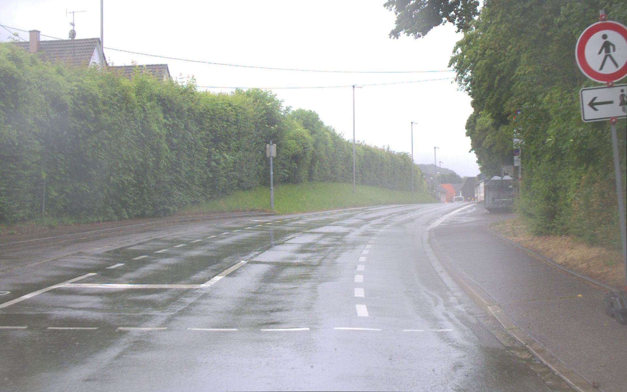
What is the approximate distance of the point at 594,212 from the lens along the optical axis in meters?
18.4

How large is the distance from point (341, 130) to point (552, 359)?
68124 millimetres

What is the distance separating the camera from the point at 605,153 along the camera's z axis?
16506 millimetres

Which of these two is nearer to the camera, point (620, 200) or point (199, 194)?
point (620, 200)

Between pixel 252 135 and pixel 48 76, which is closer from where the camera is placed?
pixel 48 76

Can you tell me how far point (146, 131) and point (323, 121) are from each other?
32.2 m

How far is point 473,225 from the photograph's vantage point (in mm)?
11105

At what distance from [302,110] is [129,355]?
193 feet

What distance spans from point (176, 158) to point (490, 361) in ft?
98.6

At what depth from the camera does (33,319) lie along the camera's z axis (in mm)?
27412

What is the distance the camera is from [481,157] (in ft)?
36.4

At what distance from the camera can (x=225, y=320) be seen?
12.0m

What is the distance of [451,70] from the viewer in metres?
11.1

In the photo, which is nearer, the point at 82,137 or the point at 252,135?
the point at 82,137

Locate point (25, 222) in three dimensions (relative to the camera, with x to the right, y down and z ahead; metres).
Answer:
(-7.27, 0.78, 28.45)

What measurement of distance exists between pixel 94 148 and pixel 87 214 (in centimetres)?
227

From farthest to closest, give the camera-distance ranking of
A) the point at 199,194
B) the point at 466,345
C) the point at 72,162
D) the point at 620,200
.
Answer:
the point at 199,194 > the point at 72,162 > the point at 620,200 > the point at 466,345

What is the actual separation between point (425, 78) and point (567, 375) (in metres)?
3.46

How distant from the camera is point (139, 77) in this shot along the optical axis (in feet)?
134

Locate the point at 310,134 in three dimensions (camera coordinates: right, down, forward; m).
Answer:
(-0.08, -3.20, 62.82)

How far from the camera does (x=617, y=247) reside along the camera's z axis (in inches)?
666

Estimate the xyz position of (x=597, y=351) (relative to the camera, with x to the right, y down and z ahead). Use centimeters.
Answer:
(267, 148, 1047)

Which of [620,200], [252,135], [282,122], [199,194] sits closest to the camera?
[620,200]
